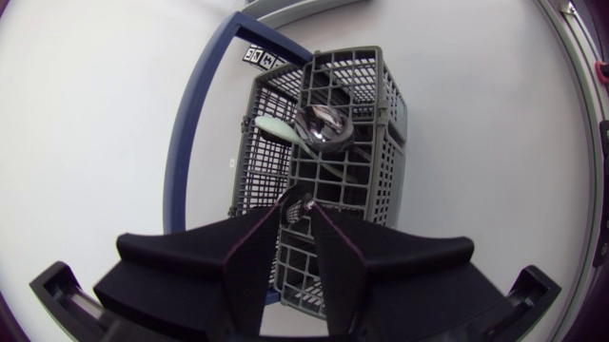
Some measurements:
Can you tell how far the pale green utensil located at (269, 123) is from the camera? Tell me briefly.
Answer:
Maybe 5.6 inches.
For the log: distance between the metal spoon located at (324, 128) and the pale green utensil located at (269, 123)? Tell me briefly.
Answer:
Around 1.4 inches, point to point.
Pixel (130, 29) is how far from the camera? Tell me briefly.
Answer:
About 17.4 inches.
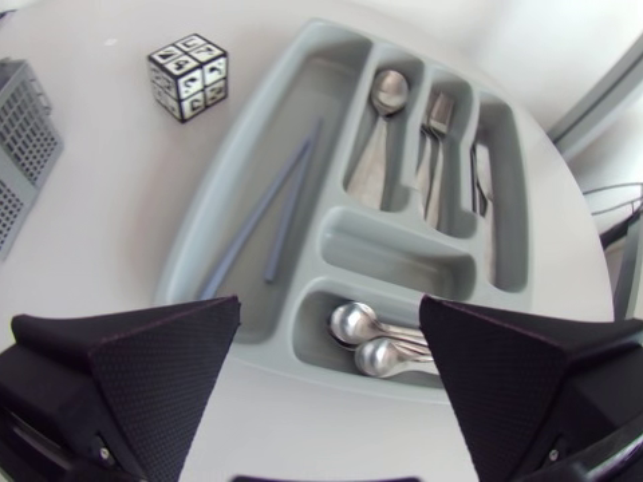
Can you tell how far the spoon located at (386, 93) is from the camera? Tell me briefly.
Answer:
Maybe 12.2 inches.
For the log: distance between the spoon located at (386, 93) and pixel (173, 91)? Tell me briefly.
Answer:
Around 8.9 inches, point to point.
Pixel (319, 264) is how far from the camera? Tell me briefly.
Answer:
About 7.7 inches.
